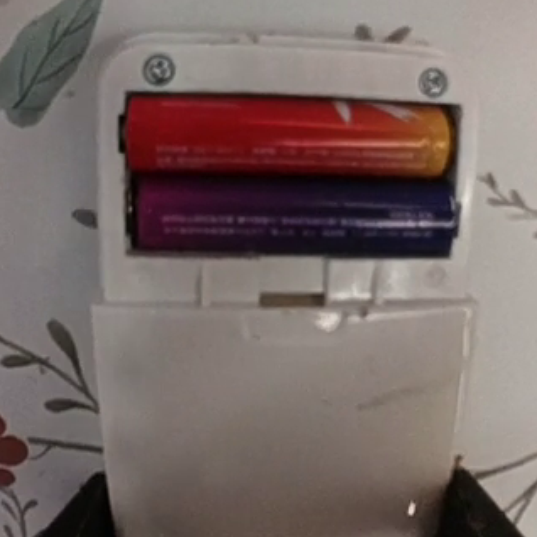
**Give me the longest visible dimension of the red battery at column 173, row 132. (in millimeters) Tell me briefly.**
Best guess, 46 mm.

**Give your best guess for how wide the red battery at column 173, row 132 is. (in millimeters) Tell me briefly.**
I'd say 10 mm.

